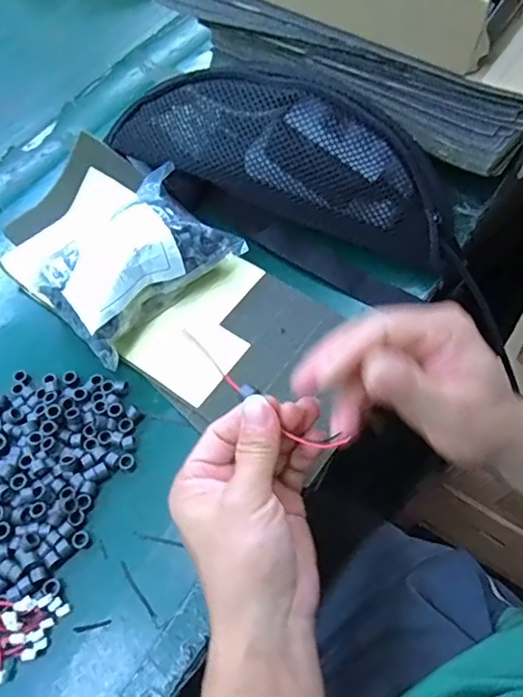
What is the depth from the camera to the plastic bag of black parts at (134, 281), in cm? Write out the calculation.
Edge pixels: (104, 366), (244, 239)
Real span across the view: about 14.2 cm
Apparent span = sqrt((244 - 104)^2 + (366 - 239)^2) = 189 px
Focal length: about 540 px
Depth = focal length * real span / apparent span = 540 * 14.2 / 189 = 40.6 cm
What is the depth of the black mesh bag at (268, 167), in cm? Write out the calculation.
Edge pixels: (111, 131), (443, 265)
Real span across the view: about 27.7 cm
Apparent span = sqrt((443 - 111)^2 + (265 - 131)^2) = 358 px
Depth = focal length * real span / apparent span = 540 * 27.7 / 358 = 41.8 cm
